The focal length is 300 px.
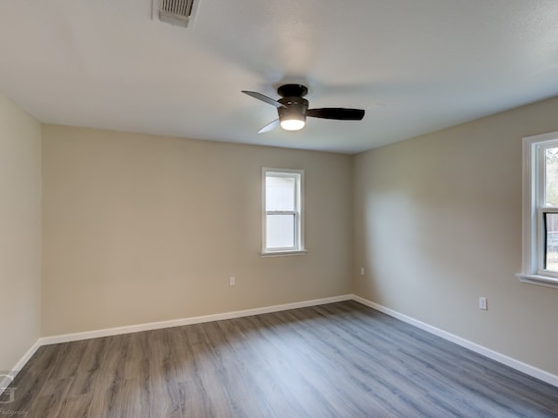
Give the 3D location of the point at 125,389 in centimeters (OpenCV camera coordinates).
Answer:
(-127, 150, 257)

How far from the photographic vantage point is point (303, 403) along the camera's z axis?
2.33m

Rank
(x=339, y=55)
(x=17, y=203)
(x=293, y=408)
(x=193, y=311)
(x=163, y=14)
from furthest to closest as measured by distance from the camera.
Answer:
(x=193, y=311) > (x=17, y=203) > (x=293, y=408) > (x=339, y=55) > (x=163, y=14)

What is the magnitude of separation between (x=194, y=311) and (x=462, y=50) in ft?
12.9

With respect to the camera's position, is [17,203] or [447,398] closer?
[447,398]

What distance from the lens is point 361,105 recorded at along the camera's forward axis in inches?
109

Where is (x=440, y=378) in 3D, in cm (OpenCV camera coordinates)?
(143, 150, 262)

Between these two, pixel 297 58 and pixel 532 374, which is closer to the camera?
pixel 297 58

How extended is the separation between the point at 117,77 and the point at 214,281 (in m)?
2.76

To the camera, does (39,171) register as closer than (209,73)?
No

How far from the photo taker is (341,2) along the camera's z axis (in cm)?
142

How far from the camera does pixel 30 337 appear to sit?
10.5ft

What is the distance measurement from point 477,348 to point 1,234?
455 cm

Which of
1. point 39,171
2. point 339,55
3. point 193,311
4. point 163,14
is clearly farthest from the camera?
point 193,311

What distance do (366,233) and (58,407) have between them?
4071 millimetres

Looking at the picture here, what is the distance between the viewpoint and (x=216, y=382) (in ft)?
8.68

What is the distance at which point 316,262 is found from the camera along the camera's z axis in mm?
4823

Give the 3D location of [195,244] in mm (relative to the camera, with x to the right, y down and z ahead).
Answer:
(-1099, 478, 4079)

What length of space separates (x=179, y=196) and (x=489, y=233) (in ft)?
11.8

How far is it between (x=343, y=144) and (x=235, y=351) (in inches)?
120

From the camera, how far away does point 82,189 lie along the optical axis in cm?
359

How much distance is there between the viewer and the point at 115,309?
3.71 meters

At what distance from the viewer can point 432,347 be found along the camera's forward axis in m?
3.21
